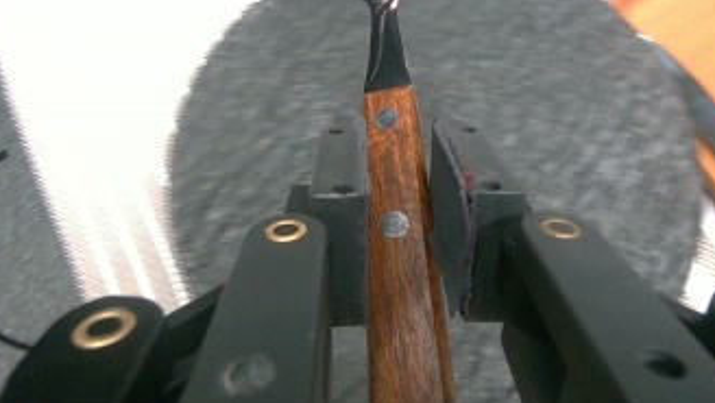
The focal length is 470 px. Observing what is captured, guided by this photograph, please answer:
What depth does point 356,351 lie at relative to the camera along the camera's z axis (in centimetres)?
15.6

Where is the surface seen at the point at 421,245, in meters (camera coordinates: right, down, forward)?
(0.014, 0.010, 0.105)

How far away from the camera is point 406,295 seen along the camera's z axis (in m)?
0.10

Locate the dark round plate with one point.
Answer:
(565, 147)

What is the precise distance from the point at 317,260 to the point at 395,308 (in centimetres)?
3.2

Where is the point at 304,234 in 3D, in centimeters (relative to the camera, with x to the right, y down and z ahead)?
(-0.9, 0.5, 7.8)

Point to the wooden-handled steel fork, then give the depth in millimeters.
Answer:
[397,255], 104 millimeters

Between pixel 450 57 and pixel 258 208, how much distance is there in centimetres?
9.2

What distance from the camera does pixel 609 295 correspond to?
62 millimetres

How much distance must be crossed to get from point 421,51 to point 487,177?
108 millimetres

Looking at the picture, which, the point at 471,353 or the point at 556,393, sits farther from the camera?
the point at 471,353

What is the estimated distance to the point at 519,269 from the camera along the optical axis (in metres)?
0.08

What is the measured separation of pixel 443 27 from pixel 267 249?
141mm

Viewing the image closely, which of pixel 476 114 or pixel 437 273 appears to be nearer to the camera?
pixel 437 273

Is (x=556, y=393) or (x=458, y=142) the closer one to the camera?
(x=556, y=393)

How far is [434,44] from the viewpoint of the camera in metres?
0.18

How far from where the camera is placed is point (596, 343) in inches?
2.16

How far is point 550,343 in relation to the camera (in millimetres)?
67

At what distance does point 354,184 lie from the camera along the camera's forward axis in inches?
3.45
